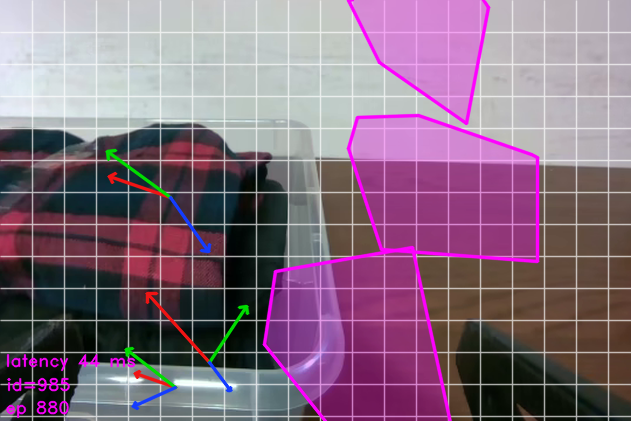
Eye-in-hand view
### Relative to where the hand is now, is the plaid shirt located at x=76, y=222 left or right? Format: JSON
{"value": "left"}

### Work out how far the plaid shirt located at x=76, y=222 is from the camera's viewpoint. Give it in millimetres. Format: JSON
{"value_mm": 185}

